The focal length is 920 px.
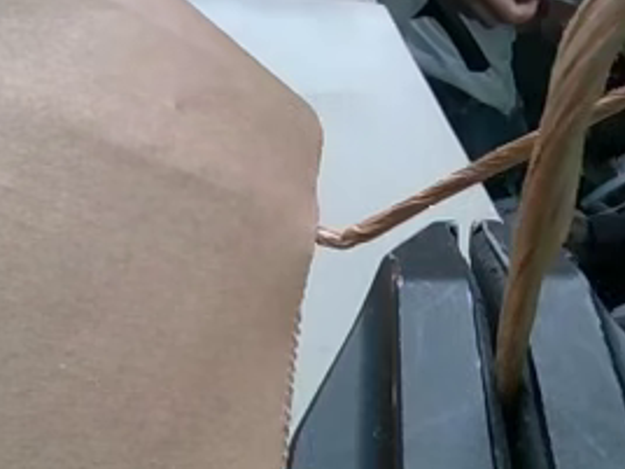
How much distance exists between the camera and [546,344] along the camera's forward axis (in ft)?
0.23

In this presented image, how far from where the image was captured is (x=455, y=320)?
7.2cm

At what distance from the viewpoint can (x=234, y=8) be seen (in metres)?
0.47

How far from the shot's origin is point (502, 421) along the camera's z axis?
6.8 cm

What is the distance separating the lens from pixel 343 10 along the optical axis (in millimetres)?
602

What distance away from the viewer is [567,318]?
73 mm

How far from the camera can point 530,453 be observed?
0.06m
